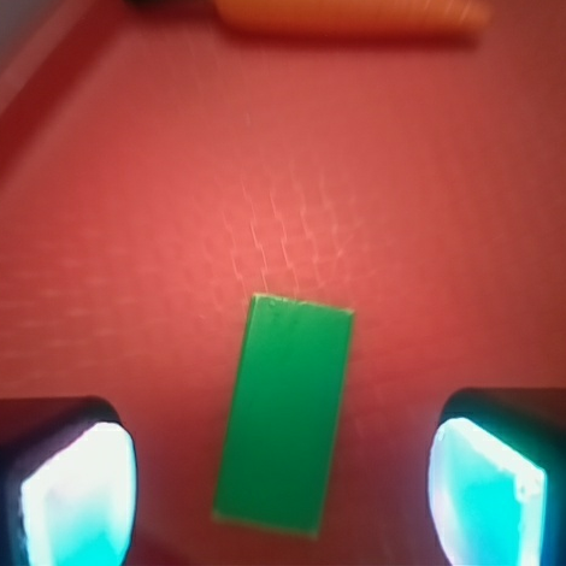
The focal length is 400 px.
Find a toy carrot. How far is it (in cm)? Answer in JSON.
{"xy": [345, 9], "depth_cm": 13.2}
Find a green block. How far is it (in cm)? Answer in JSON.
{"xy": [286, 413], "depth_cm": 11.2}
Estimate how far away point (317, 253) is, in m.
0.13
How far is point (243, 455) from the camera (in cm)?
11.1
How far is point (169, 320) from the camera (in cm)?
13.1
